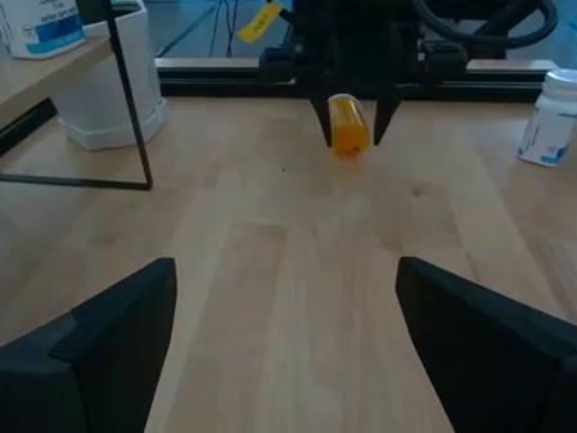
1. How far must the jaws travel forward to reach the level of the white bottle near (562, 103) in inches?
11.3
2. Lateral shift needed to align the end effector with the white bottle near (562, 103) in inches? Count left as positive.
-10.7
